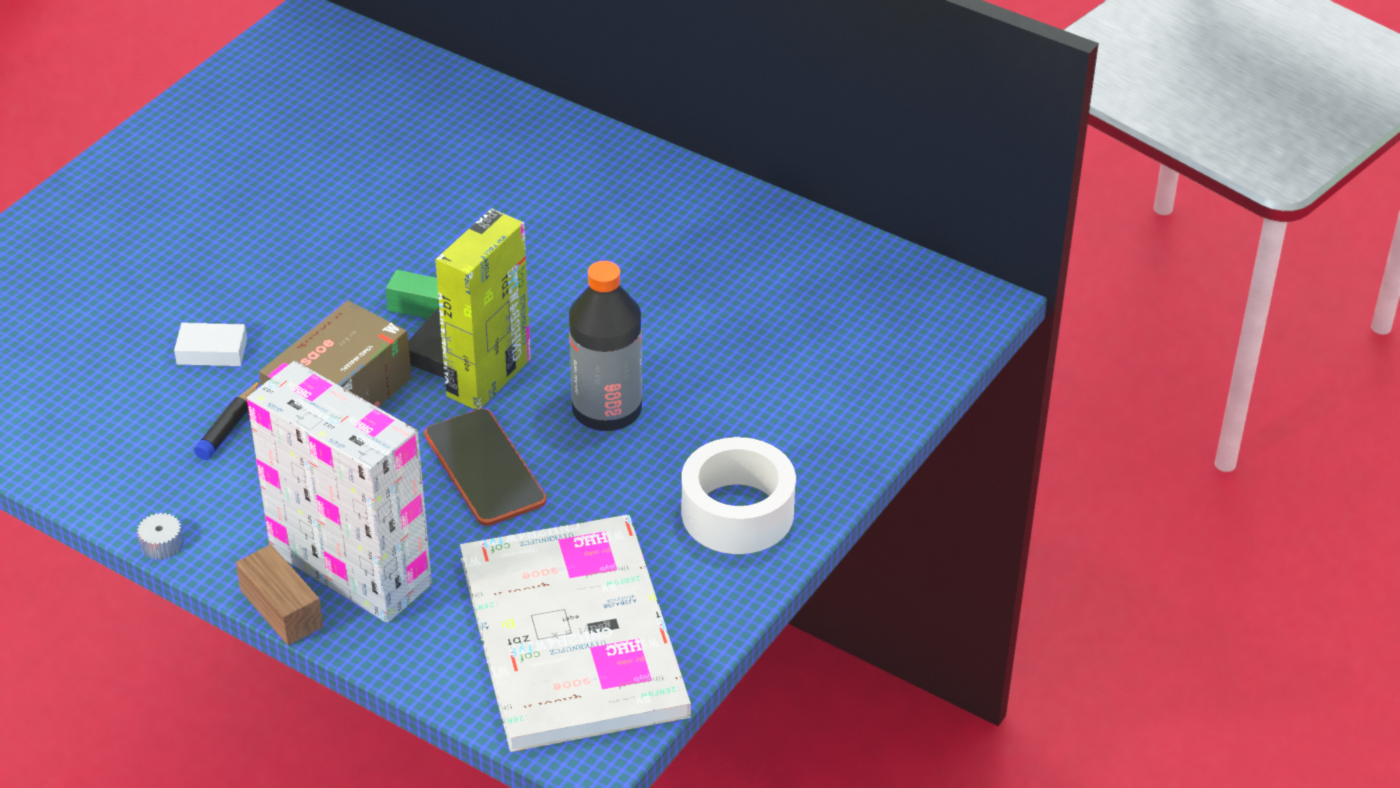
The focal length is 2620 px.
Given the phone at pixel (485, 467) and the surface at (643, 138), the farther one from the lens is the surface at (643, 138).
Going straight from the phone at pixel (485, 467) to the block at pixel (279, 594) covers 0.26 m.
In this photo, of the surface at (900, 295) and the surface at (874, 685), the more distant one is the surface at (874, 685).
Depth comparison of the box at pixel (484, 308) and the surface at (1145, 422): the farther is the surface at (1145, 422).
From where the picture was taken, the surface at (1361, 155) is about 3.27 m away.
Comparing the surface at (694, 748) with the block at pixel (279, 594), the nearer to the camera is the block at pixel (279, 594).
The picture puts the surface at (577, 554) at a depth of 2.42 m.
